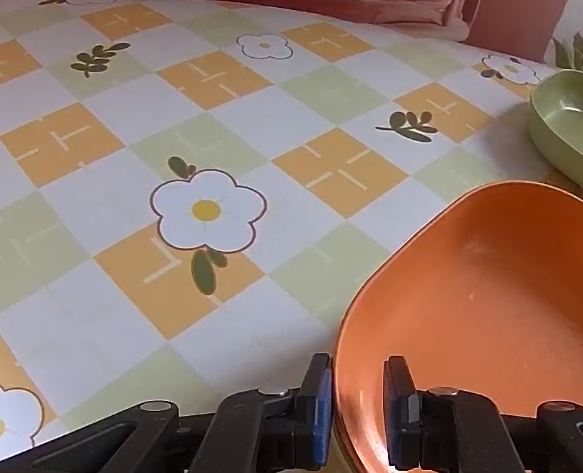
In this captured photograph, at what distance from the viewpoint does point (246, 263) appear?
242 mm

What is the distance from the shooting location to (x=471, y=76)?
15.62 inches

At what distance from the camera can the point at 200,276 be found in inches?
9.18

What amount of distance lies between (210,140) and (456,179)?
0.474 feet

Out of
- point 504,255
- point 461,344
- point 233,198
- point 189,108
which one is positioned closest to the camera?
point 461,344

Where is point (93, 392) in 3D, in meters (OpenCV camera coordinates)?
(-0.077, 0.059, 0.190)

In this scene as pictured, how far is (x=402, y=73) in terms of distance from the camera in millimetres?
377

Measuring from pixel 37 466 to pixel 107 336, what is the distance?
0.14m

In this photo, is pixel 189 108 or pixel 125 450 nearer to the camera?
pixel 125 450

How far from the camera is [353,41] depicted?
0.40m

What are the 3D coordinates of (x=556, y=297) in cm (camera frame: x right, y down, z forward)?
(10.9, 2.6, 20.1)

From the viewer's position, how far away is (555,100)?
0.36 meters

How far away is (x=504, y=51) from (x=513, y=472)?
610 millimetres

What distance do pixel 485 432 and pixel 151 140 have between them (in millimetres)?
247

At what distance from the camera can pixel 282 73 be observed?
0.35 meters

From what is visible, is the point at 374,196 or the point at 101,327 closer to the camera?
the point at 101,327

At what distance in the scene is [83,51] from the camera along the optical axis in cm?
33.9

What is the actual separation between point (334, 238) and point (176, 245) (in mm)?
76

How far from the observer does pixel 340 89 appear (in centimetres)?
34.9

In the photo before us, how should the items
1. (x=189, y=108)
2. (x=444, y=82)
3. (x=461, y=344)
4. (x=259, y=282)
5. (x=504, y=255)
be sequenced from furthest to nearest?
(x=444, y=82) → (x=189, y=108) → (x=259, y=282) → (x=504, y=255) → (x=461, y=344)

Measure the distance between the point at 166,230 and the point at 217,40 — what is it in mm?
185

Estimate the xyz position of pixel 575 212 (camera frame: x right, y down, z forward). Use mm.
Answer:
(112, -10, 191)

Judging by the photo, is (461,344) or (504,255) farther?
(504,255)
